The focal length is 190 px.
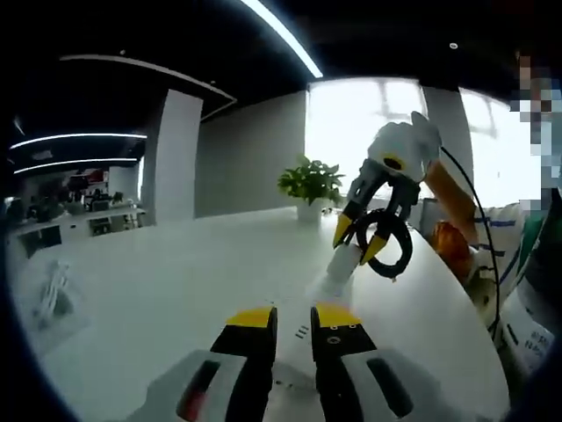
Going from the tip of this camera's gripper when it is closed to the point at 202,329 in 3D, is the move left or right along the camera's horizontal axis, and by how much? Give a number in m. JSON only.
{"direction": "left", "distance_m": 0.094}

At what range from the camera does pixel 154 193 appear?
6.301 feet

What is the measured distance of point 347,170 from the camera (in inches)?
88.62

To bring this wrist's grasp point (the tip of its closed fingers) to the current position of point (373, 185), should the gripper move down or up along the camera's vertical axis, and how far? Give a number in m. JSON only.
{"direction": "up", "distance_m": 0.097}

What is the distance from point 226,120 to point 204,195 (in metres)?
1.423

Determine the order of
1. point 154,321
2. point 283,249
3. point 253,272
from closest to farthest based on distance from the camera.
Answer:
point 154,321 → point 253,272 → point 283,249

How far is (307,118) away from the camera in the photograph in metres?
2.333

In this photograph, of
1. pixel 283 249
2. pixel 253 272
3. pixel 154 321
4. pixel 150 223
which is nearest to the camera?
pixel 154 321

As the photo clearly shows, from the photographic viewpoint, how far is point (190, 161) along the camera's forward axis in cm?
235.9

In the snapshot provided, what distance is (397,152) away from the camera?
166 millimetres

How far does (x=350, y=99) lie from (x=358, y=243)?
2622 mm

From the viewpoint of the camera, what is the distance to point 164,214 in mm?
2066

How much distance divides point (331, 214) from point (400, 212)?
1.018m

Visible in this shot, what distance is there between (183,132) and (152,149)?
541mm

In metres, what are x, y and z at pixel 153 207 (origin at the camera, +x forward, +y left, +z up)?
(1.953, 1.787, 0.141)

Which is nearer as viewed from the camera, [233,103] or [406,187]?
[406,187]

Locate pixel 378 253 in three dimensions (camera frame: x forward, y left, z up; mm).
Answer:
(449, -240, -93)

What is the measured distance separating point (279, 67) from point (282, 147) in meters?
1.304

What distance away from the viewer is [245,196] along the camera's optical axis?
2755mm

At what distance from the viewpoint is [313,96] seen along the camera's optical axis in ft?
7.626

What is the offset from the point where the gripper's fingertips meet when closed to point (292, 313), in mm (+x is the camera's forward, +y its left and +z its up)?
(82, -7, -65)

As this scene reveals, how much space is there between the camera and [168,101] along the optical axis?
1818 millimetres

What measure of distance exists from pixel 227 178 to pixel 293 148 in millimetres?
1198

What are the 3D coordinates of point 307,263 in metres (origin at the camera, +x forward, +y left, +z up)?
(0.387, -0.040, -0.095)

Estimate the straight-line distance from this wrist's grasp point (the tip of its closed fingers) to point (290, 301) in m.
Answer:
0.128

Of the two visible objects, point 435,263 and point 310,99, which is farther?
point 310,99

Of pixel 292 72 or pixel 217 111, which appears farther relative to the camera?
pixel 217 111
